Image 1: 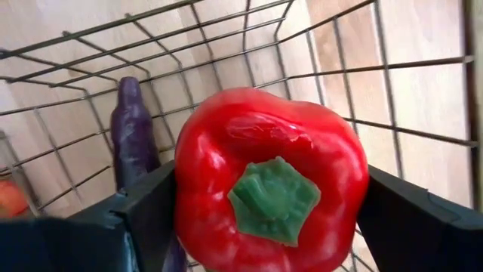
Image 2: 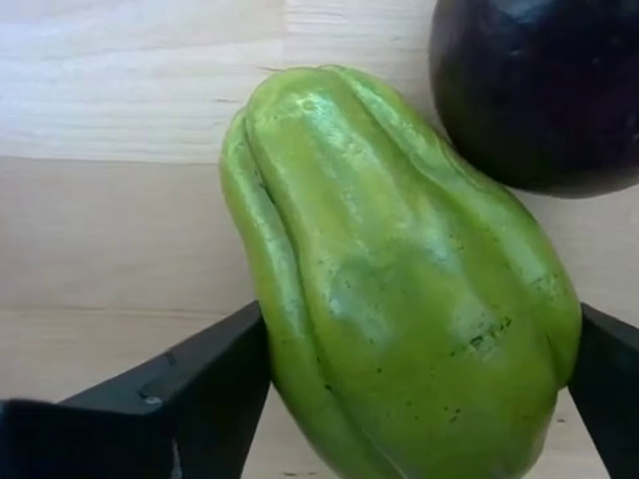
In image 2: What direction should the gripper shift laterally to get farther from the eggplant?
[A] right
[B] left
B
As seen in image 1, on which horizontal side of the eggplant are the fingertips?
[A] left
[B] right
B
